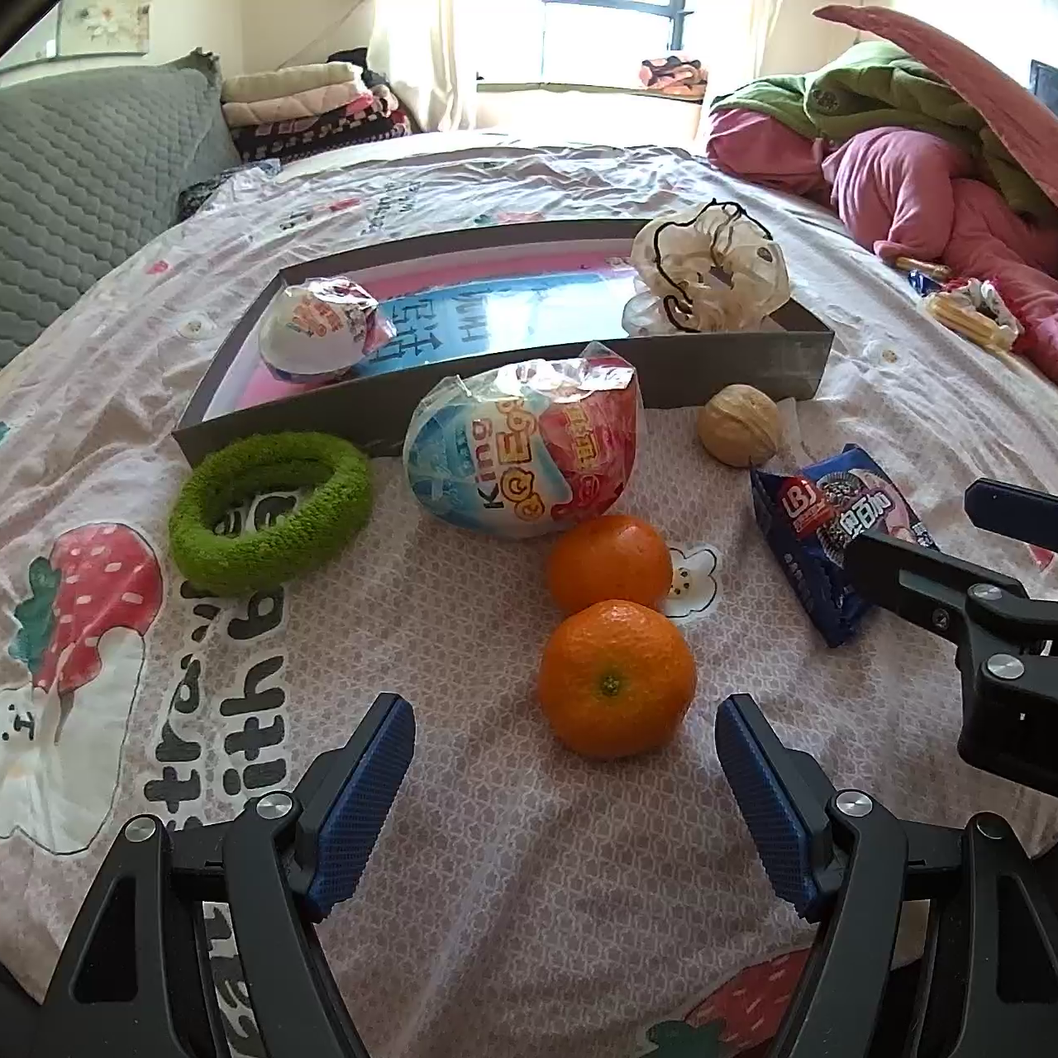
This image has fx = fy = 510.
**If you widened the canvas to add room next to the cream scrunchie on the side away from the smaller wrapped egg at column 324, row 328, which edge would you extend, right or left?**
Right.

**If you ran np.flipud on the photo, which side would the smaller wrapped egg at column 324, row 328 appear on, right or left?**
Left.

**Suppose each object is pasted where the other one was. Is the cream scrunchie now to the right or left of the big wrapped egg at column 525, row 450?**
Left.

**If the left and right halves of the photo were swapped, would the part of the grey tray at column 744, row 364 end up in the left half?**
Yes.

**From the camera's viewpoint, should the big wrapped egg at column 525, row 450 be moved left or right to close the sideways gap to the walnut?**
Right.

